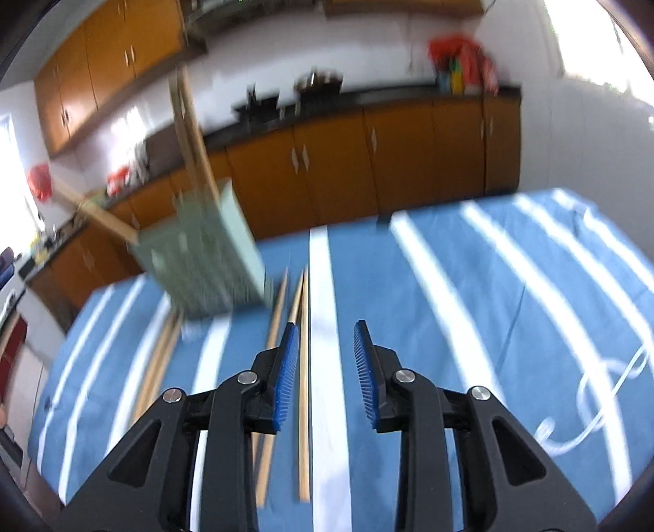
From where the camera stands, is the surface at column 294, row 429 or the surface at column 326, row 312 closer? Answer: The surface at column 294, row 429
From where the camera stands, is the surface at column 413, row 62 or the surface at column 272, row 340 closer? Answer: The surface at column 272, row 340
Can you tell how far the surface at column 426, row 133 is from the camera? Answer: ~1.224 metres
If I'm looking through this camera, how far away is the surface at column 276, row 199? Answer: ~1.395 metres
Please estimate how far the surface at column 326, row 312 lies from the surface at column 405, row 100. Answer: ~1.329 metres
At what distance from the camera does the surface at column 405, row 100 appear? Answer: ~1.110 metres
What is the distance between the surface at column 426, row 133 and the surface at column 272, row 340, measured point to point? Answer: ~1.425 metres
